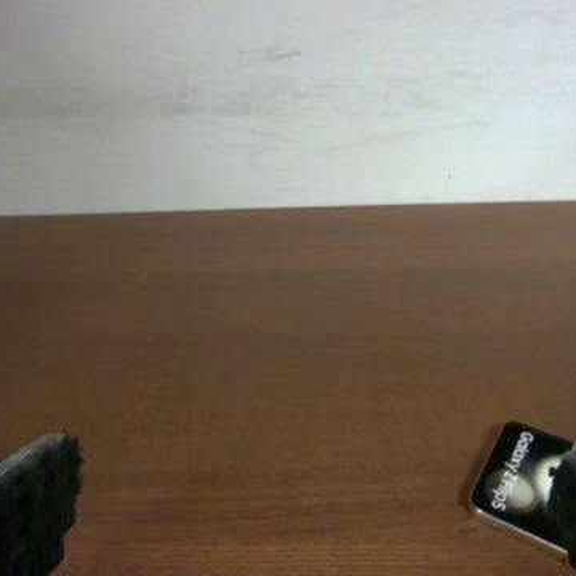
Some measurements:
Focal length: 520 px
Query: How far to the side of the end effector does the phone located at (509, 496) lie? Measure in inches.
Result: 3.8 to the right
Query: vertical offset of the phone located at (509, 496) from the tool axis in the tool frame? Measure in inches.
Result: 5.7 down
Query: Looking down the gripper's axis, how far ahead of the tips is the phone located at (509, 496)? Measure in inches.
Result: 4.9
